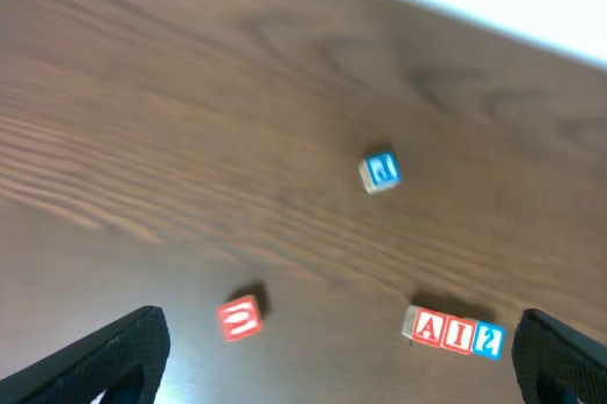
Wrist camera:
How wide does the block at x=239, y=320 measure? 0.035 metres
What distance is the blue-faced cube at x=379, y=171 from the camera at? 0.375 metres
